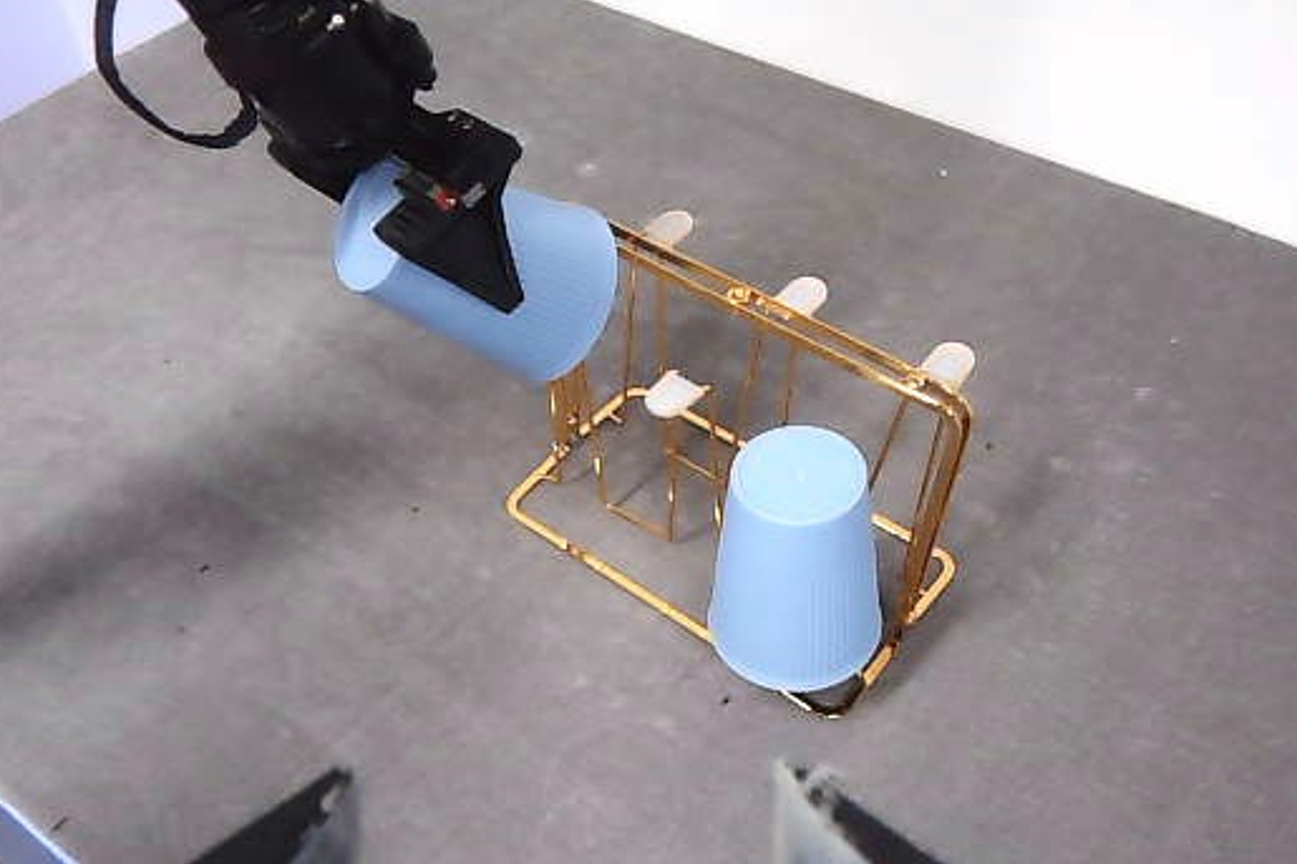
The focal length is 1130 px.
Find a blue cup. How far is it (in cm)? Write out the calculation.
Position in the image: (794, 618)
Edges: (719, 559), (875, 559)
Apparent size = 875 - 719 = 156 px
True size ~ 6.5 cm
Distance = focal length * true size / apparent size = 1130 * 6.5 / 156 = 47.1 cm
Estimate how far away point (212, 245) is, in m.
0.80
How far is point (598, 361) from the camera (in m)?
0.72
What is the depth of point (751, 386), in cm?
69.9
